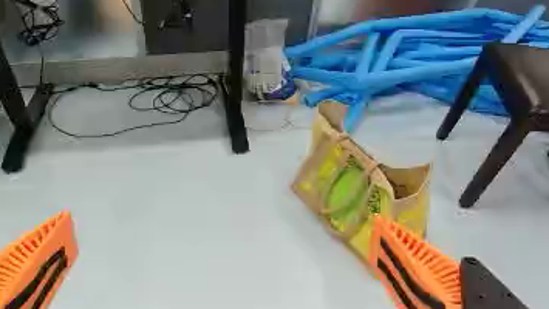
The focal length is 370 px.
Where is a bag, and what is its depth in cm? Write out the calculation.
Position in the image: (342, 184)
Opposite edges: (309, 153), (424, 230)
Span in the image = sqrt((424 - 309)^2 + (230 - 153)^2) = 138 px
True span: about 41.8 cm
Depth = focal length * true span / span in the image = 370 * 41.8 / 138 = 112.1 cm
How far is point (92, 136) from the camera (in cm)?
155.7
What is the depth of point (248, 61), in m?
1.674
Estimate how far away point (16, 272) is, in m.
0.135
